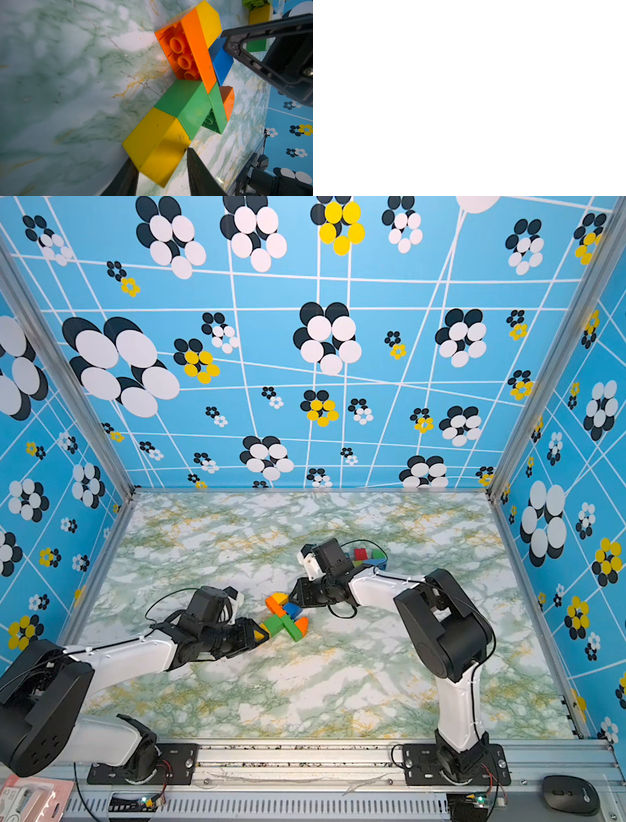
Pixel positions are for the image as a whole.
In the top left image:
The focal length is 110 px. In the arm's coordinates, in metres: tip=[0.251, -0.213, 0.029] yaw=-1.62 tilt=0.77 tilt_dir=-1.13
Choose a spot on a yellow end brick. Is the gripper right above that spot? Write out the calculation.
Yellow end brick: at (153, 143)
Going straight down, the gripper lands at: (161, 154)
Error right in the picture ≈ -0.016 m
Error up in the picture ≈ 0.018 m
Picture right, in the arm's axes = (cos(yaw), sin(yaw)) = (cos(-1.62), sin(-1.62)) = (-0.049, -0.999)
Picture up, in the arm's axes = (-sin(yaw), cos(yaw)) = (0.999, -0.049)
Move = error right × picture right + error up × picture up = -0.016 × (-0.049, -0.999) + 0.018 × (0.999, -0.049) = (0.019, 0.015) m
Target = tip + move = (0.251, -0.213) + (0.019, 0.015) = (0.270, -0.198) m
Length of the move = √(0.019² + 0.015²) = 0.024 m
Lined up (within 0.02 m)? 0.024 ≥ 0.02, so no
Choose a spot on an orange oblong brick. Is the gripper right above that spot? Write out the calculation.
Orange oblong brick: at (196, 51)
Going straight down, the gripper lands at: (161, 154)
Error right in the picture ≈ 0.022 m
Error up in the picture ≈ 0.080 m
Picture right, in the arm's axes = (cos(yaw), sin(yaw)) = (cos(-1.62), sin(-1.62)) = (-0.049, -0.999)
Picture up, in the arm's axes = (-sin(yaw), cos(yaw)) = (0.999, -0.049)
Move = error right × picture right + error up × picture up = 0.022 × (-0.049, -0.999) + 0.080 × (0.999, -0.049) = (0.079, -0.026) m
Target = tip + move = (0.251, -0.213) + (0.079, -0.026) = (0.330, -0.239) m
Length of the move = √(0.079² + (-0.026)²) = 0.083 m
Lined up (within 0.02 m)? 0.083 ≥ 0.02, so no
